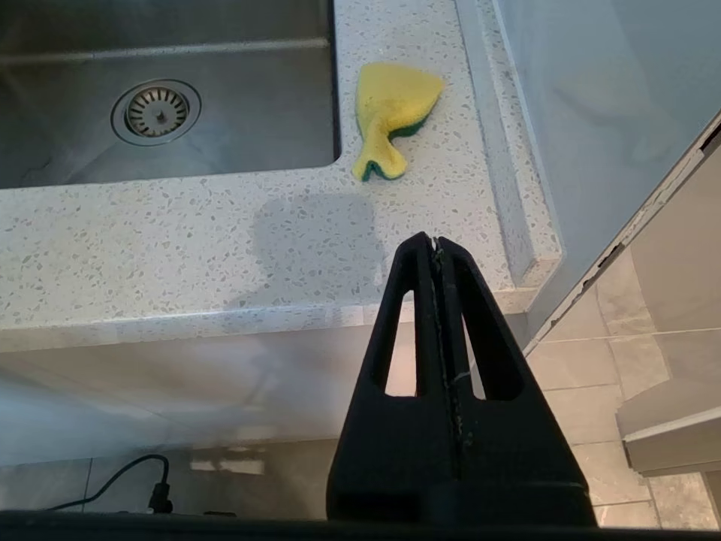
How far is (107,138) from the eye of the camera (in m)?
0.634

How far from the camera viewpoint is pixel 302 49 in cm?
68.8

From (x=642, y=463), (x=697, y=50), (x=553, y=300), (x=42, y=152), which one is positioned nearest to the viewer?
(x=697, y=50)

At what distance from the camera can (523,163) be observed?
0.295 m

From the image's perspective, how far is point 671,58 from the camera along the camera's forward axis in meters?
0.165

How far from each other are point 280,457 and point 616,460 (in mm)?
674

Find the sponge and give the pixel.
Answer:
(388,113)

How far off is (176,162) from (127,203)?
0.314 m

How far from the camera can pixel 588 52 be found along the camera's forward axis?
0.222 meters

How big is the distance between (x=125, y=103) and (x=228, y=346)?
0.450 metres

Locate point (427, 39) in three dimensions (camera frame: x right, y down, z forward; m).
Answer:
(0.055, -0.189, 0.391)

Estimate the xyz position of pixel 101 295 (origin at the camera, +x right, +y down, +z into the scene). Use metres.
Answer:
(-0.157, 0.015, 0.299)

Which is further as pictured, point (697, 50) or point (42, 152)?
point (42, 152)

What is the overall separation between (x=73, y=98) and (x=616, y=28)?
691 millimetres

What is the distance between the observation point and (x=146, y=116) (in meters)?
0.648

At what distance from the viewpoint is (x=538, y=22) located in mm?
273

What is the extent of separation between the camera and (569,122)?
0.251 m

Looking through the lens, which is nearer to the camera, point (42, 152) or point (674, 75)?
point (674, 75)
